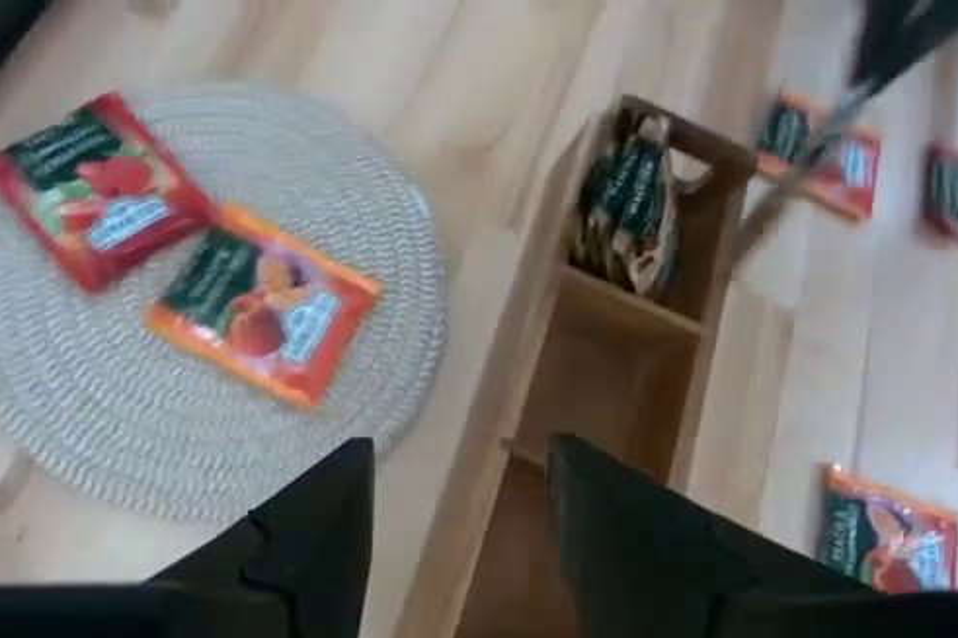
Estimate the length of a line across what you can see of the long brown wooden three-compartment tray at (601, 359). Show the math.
Actual span ≈ 8.9 cm
Edge pixels: (485, 374), (691, 441)
Span in pixels = sqrt((691 - 485)^2 + (441 - 374)^2) = 217 px
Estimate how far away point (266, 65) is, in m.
0.310
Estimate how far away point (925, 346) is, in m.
0.338
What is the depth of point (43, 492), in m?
0.239
